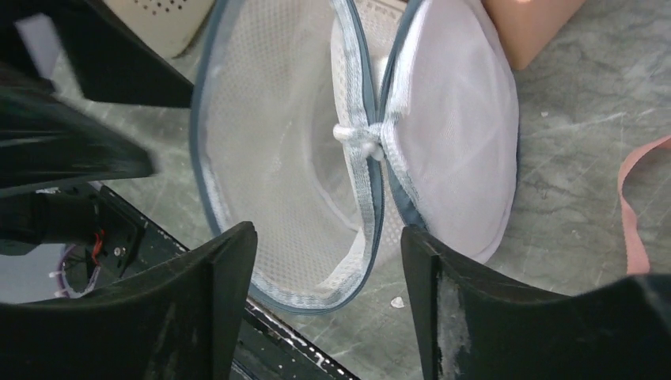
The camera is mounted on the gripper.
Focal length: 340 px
(1) Looking at the gripper, is the pink strap at (629, 209) off to its left or its right?
Solution: right
(2) Is the pink strap at (629, 209) still farther away than 3 inches along the line the tool tip is pointing? Reply YES or NO.
Solution: NO
